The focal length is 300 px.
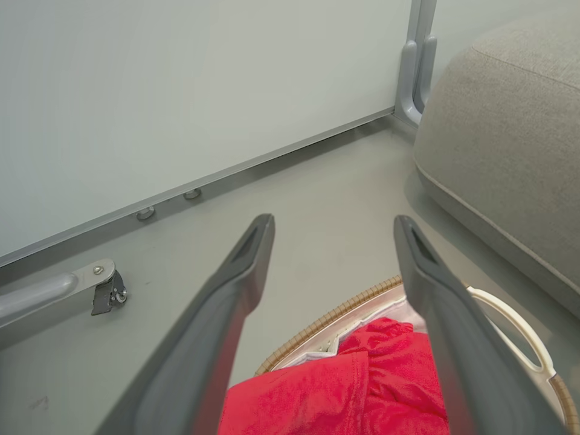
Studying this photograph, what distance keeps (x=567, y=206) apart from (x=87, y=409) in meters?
0.695

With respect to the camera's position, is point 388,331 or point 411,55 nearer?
point 388,331

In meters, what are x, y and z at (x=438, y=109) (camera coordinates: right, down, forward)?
(0.235, -0.172, 0.434)

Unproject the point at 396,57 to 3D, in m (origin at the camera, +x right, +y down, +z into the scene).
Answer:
(0.248, -0.374, 0.644)

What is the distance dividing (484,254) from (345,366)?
1.255 feet

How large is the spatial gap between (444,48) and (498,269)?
0.572 metres

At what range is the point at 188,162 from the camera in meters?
0.590

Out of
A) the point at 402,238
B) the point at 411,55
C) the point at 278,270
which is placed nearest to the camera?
the point at 402,238

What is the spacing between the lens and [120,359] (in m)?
0.484

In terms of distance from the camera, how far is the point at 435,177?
1.602 ft

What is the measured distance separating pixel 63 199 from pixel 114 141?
0.137 m

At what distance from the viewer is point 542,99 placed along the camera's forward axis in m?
0.304

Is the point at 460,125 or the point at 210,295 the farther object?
the point at 460,125

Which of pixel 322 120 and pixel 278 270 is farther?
pixel 322 120

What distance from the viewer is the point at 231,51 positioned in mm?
489

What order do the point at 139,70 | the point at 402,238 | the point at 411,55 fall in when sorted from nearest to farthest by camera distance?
the point at 402,238, the point at 139,70, the point at 411,55

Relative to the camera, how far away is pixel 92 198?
54.9 cm

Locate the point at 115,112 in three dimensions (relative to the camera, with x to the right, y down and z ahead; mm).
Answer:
(-268, -164, 475)

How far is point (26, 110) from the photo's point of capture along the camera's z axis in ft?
1.390

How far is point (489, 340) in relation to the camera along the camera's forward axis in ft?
0.185

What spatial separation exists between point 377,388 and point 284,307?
9.02 inches

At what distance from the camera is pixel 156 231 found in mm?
651

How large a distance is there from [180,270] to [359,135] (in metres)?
0.560
